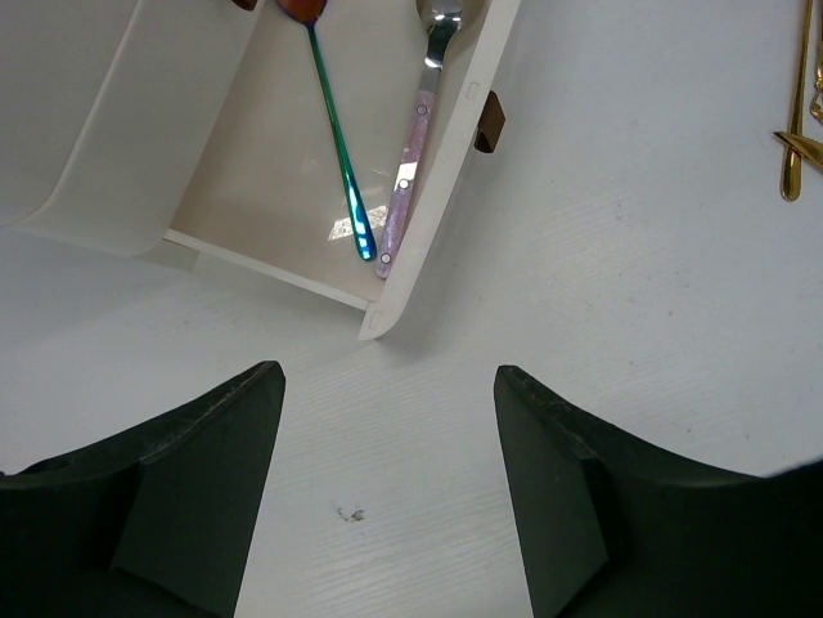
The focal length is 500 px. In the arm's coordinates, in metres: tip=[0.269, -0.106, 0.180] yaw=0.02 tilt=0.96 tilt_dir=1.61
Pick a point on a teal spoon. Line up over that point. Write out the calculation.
Teal spoon: at (337, 129)
Where the gripper would land: (403, 364)
Gap right in the picture ≈ -0.042 m
Gap up in the picture ≈ 0.149 m
Picture right, in the arm's axes = (cos(yaw), sin(yaw)) = (cos(0.02), sin(0.02)) = (1.000, 0.020)
Picture up, in the arm's axes = (-sin(yaw), cos(yaw)) = (-0.020, 1.000)
Move = gap right * picture right + gap up * picture up = -0.042 * (1.000, 0.020) + 0.149 * (-0.020, 1.000) = (-0.045, 0.148) m
Target = tip + move = (0.269, -0.106) + (-0.045, 0.148) = (0.224, 0.042) m
Distance to move = sqrt((-0.045)^2 + 0.148^2) = 0.155 m
Lined up to begin with (within 0.02 m)? 0.155 >= 0.02, so no
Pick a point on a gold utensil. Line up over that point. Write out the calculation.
Gold utensil: at (797, 143)
Where the gripper would land: (403, 364)
Gap right in the picture ≈ 0.246 m
Gap up in the picture ≈ 0.138 m
Picture right, in the arm's axes = (cos(yaw), sin(yaw)) = (cos(0.02), sin(0.02)) = (1.000, 0.020)
Picture up, in the arm's axes = (-sin(yaw), cos(yaw)) = (-0.020, 1.000)
Move = gap right * picture right + gap up * picture up = 0.246 * (1.000, 0.020) + 0.138 * (-0.020, 1.000) = (0.243, 0.143) m
Target = tip + move = (0.269, -0.106) + (0.243, 0.143) = (0.512, 0.037) m
Distance to move = sqrt(0.243^2 + 0.143^2) = 0.282 m
Lined up to begin with (within 0.02 m)? 0.282 >= 0.02, so no
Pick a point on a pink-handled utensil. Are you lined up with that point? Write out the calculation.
Pink-handled utensil: at (414, 155)
Where the gripper would land: (403, 364)
Gap right in the picture ≈ 0.007 m
Gap up in the picture ≈ 0.128 m
Picture right, in the arm's axes = (cos(yaw), sin(yaw)) = (cos(0.02), sin(0.02)) = (1.000, 0.020)
Picture up, in the arm's axes = (-sin(yaw), cos(yaw)) = (-0.020, 1.000)
Move = gap right * picture right + gap up * picture up = 0.007 * (1.000, 0.020) + 0.128 * (-0.020, 1.000) = (0.004, 0.128) m
Target = tip + move = (0.269, -0.106) + (0.004, 0.128) = (0.273, 0.022) m
Distance to move = sqrt(0.004^2 + 0.128^2) = 0.128 m
Lined up (within 0.02 m)? 0.128 >= 0.02, so no
